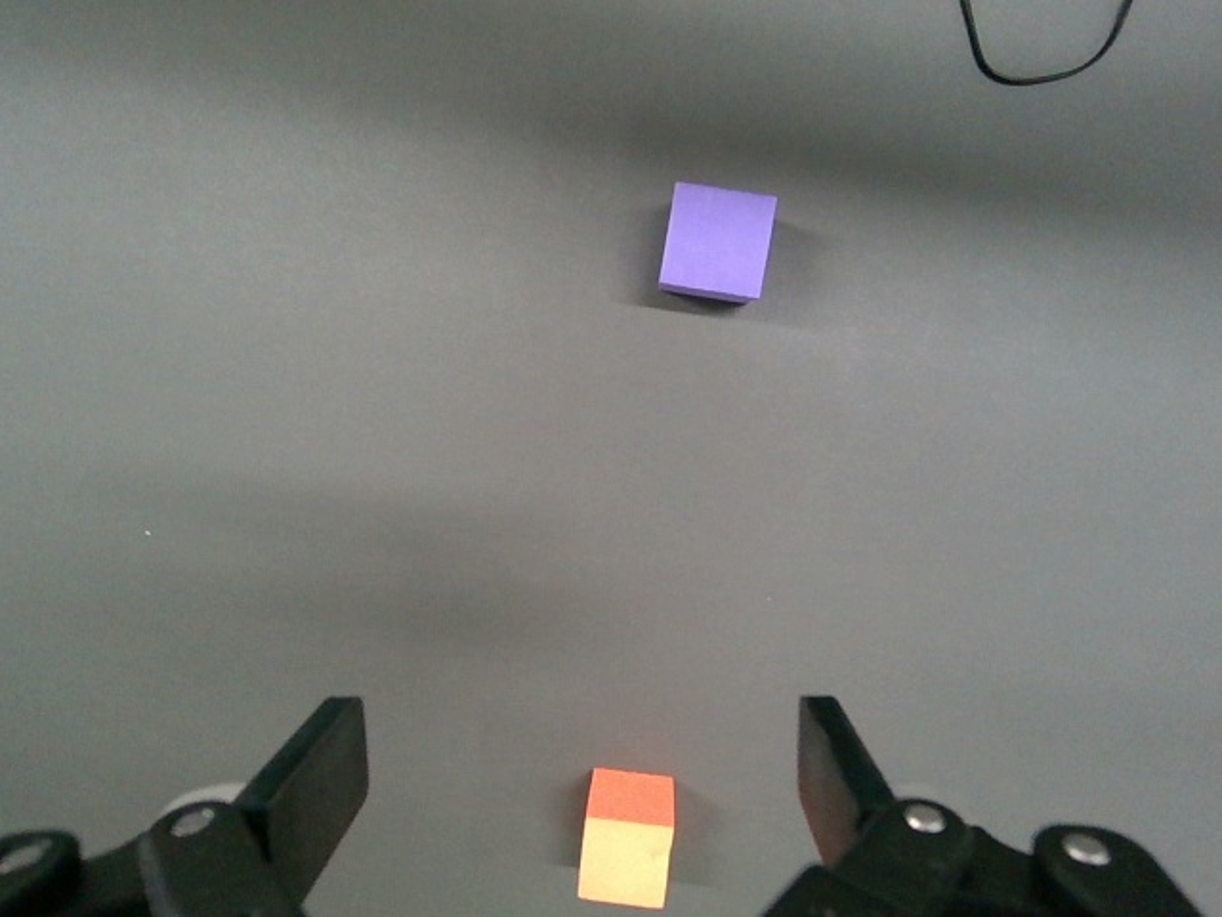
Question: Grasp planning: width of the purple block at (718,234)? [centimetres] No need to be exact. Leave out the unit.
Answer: 6

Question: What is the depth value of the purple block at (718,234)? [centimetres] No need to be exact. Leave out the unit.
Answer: 43

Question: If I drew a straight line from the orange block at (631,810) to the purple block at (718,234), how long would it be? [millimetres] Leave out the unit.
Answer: 386

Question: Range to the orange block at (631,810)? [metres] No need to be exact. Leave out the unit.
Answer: 0.51

